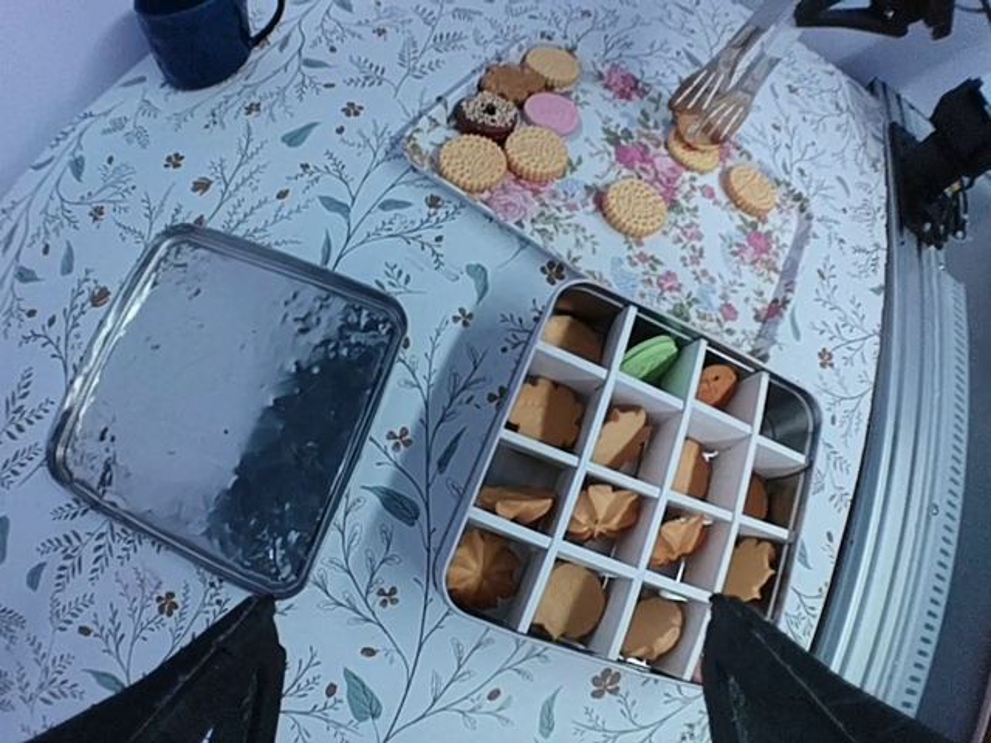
If the cookie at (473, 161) and the dark blue mug swapped places, which one would move rightward in the picture, the cookie or the dark blue mug? Answer in JSON. Answer: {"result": "the dark blue mug"}
Would moving the cookie a bit to the left, as the camera sees it, bring it sideways closer to the square shiny metal lid? Answer in JSON. Answer: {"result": "yes"}
Sorting the square shiny metal lid and the dark blue mug by pixel row counted from the top, largest first, which ends up first in the list: the dark blue mug or the square shiny metal lid? Answer in JSON. Answer: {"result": "the square shiny metal lid"}
